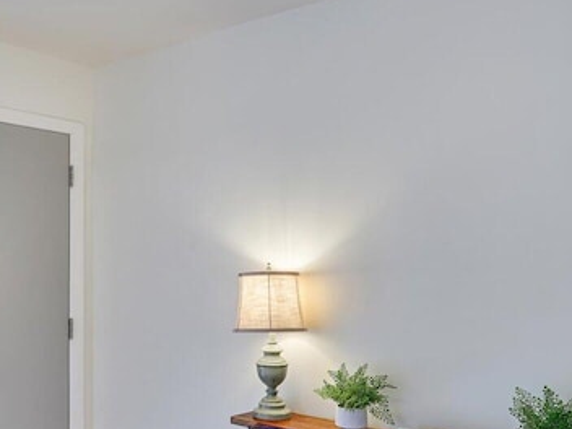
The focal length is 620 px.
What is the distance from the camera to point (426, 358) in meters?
2.27

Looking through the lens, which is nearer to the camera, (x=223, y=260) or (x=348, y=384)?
(x=348, y=384)

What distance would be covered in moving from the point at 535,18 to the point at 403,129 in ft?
1.70

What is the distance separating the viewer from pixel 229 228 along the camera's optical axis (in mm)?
2790

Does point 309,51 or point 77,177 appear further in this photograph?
point 77,177

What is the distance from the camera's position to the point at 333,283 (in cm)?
248

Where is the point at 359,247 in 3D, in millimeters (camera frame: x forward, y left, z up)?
(2434, -273, -130)

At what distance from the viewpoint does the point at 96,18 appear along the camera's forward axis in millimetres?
2672

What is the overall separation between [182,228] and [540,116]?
1.55m

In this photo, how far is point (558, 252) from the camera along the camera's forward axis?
6.81 ft

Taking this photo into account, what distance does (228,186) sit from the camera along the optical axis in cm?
281

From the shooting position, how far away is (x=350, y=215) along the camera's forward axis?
8.11 feet

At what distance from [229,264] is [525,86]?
1.33 metres

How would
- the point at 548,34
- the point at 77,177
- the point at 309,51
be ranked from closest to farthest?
the point at 548,34 → the point at 309,51 → the point at 77,177

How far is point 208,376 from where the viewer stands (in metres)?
2.79

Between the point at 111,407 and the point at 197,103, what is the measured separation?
1.62 metres

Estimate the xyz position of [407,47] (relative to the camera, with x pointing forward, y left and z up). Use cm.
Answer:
(241, -43, 60)

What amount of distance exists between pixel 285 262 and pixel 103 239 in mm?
1148

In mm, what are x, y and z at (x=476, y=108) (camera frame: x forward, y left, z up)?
(2253, -629, 351)

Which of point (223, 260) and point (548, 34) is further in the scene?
point (223, 260)

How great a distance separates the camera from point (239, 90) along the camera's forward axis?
111 inches

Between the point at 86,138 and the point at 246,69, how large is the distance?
104 cm

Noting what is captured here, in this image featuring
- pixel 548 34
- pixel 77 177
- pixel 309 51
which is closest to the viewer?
pixel 548 34
